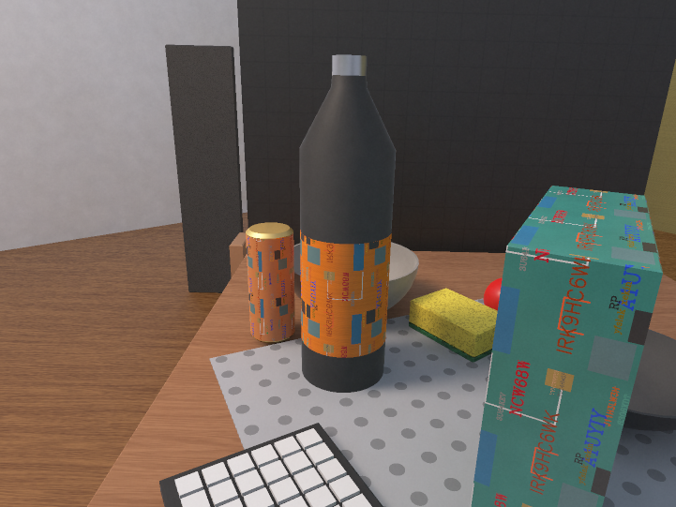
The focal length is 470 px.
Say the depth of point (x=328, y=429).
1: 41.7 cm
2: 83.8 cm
1: 41.7 cm
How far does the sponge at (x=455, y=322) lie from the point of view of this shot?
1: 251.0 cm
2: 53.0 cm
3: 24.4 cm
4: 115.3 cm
2: 53.0 cm
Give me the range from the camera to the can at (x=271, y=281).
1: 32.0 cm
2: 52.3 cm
2: 52.3 cm
